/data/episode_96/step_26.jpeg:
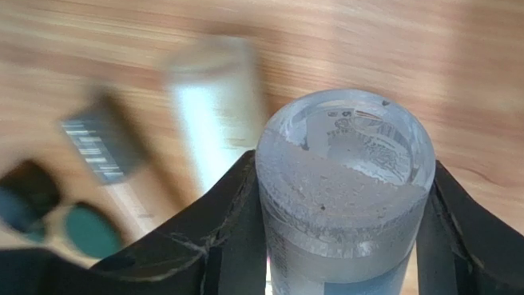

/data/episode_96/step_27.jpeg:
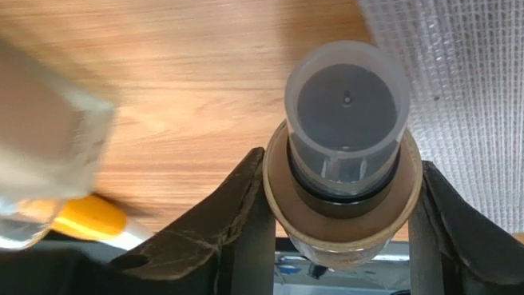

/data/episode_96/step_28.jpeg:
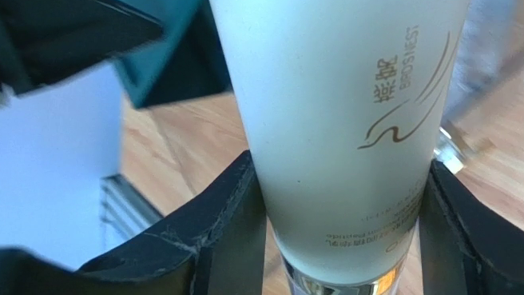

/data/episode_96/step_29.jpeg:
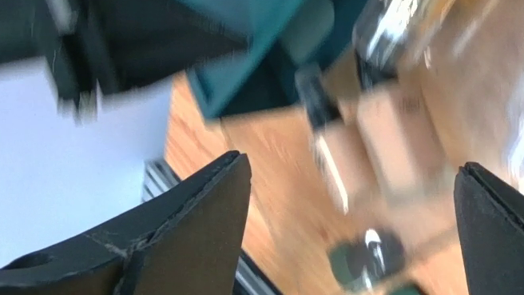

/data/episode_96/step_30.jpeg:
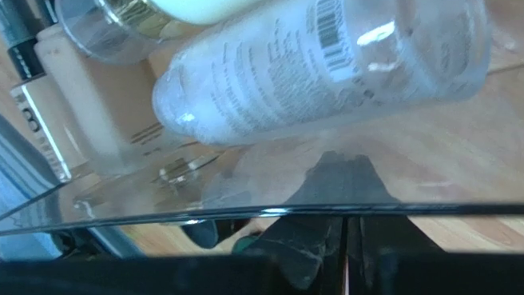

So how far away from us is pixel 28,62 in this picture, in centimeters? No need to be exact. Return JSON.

{"value_cm": 26}

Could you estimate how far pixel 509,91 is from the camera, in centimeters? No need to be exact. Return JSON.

{"value_cm": 21}

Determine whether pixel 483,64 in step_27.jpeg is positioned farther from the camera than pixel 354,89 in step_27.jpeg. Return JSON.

{"value": true}

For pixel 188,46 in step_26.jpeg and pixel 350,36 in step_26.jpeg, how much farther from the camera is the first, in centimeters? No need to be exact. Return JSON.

{"value_cm": 4}

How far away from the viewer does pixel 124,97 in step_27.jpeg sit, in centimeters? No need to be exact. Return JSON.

{"value_cm": 18}

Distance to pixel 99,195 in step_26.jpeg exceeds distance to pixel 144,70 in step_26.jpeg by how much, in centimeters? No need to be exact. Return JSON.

{"value_cm": 9}

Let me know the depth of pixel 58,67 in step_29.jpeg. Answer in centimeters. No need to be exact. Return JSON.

{"value_cm": 26}

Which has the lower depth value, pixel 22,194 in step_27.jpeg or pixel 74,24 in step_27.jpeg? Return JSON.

{"value": "pixel 74,24 in step_27.jpeg"}

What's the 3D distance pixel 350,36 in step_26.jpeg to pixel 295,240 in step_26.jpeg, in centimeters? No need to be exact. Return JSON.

{"value_cm": 14}

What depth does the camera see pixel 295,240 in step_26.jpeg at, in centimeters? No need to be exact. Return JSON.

{"value_cm": 11}

